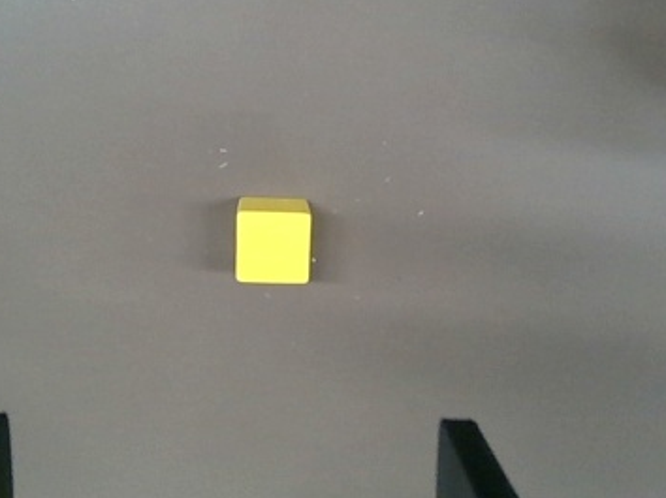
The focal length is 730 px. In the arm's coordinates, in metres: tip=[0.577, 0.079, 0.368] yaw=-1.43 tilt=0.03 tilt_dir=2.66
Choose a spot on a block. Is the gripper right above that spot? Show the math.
Block: at (271, 224)
Where the gripper would land: (268, 183)
Error right in the picture: about 0.003 m
Error up in the picture: about -0.021 m
Picture right, in the arm's axes = (cos(yaw), sin(yaw)) = (cos(-1.43), sin(-1.43)) = (0.140, -0.990)
Picture up, in the arm's axes = (-sin(yaw), cos(yaw)) = (0.990, 0.140)
Move = error right * picture right + error up * picture up = 0.003 * (0.140, -0.990) + (-0.021) * (0.990, 0.140) = (-0.020, -0.006) m
Target = tip + move = (0.577, 0.079) + (-0.020, -0.006) = (0.557, 0.073) m
Distance to move = sqrt((-0.020)^2 + (-0.006)^2) = 0.021 m
Lined up (within 0.02 m)? 0.021 >= 0.02, so no
